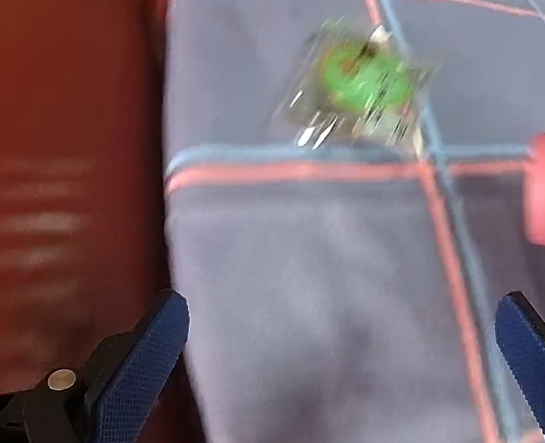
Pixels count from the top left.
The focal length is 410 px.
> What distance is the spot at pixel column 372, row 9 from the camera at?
26.2 cm
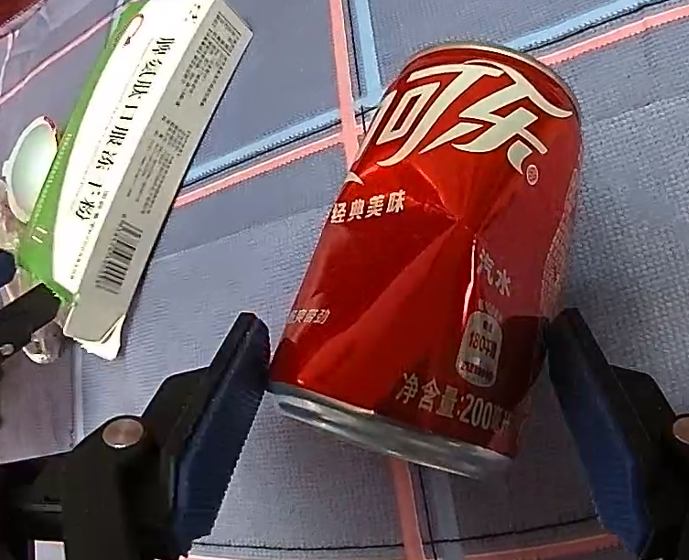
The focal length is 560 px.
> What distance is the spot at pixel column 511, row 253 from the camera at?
10.6 cm
